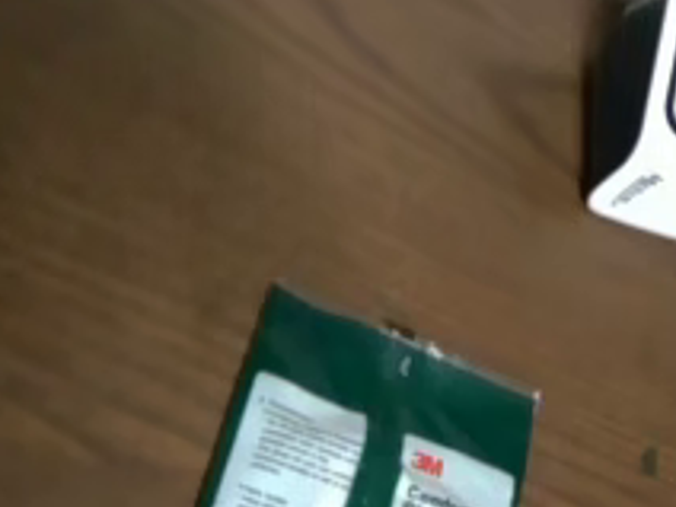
Tell me how far into the scene point x=668, y=441 sits, measured from the camera. Use a full sentence.
Point x=668, y=441 has a depth from the camera of 52.4 cm.
In this picture, how far from the camera is point x=266, y=400? Use a full sentence.
Measured from the camera, point x=266, y=400 is 43.2 cm away.
Report the depth value at point x=250, y=208. Use a full sentence.
Point x=250, y=208 has a depth from the camera of 46.0 cm.
Where along the depth axis is point x=157, y=425, counting from the camera? Use a full sentence.
The camera sees point x=157, y=425 at a depth of 41.5 cm.
What's the as-the-crow-flies distance from point x=212, y=81 to point x=668, y=441? Use a full sentence.
The straight-line distance between point x=212, y=81 and point x=668, y=441 is 29.0 cm.
How far away from the viewer does point x=43, y=345 sit? Use a full sentence.
The estimated depth of point x=43, y=345 from the camera is 40.7 cm.
Point x=100, y=454 vs point x=212, y=81: is the first one farther from the camera?
No
